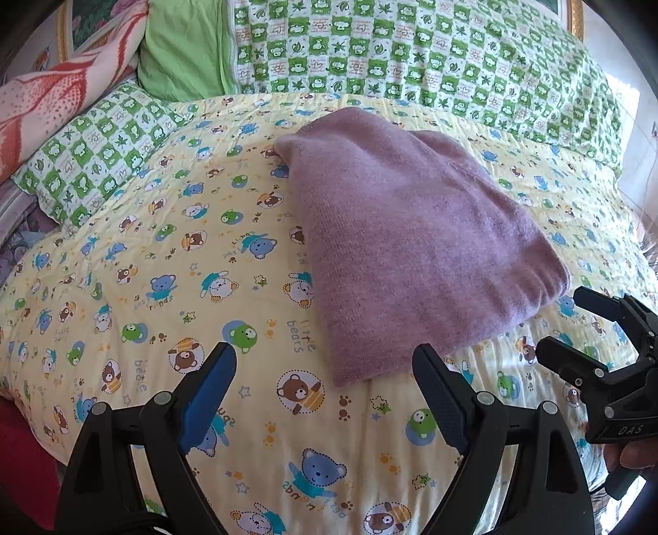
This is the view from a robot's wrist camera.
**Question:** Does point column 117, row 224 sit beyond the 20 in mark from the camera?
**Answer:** nope

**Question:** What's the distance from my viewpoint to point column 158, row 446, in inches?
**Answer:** 1.8 in

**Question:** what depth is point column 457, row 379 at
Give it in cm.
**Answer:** 7.7 cm

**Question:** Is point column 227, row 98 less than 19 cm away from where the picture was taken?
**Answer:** nope

